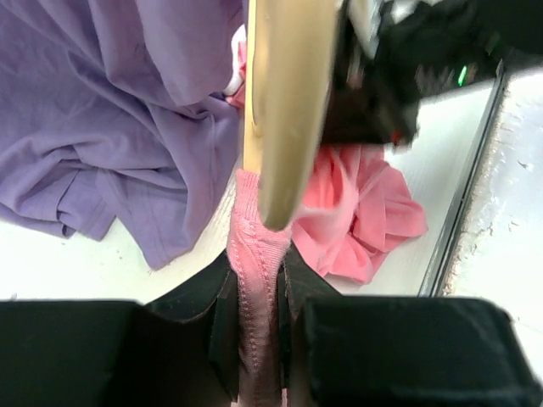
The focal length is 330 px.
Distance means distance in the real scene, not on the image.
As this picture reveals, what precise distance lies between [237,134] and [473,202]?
0.26m

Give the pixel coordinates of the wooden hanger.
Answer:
(288, 102)

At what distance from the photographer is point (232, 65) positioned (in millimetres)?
250

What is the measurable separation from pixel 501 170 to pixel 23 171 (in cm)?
48.5

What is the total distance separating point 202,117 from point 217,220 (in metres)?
0.11

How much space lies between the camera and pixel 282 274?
0.326 feet

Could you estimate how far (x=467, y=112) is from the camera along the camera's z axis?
0.37 meters

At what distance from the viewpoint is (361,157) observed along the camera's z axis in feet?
1.02

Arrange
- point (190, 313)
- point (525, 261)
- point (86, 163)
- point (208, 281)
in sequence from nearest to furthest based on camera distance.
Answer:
point (190, 313), point (208, 281), point (86, 163), point (525, 261)

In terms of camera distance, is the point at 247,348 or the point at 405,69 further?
the point at 405,69

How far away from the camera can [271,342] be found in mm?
100

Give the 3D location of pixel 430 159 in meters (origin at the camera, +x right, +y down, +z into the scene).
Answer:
(0.171, -0.053, 0.360)

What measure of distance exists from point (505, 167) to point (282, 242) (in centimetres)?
35.8

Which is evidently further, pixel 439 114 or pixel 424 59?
pixel 439 114

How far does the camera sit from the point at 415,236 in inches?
13.55

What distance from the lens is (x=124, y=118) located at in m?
0.32

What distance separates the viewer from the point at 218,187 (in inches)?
13.27

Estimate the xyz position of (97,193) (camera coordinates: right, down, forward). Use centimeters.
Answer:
(-17.1, -1.4, 32.1)
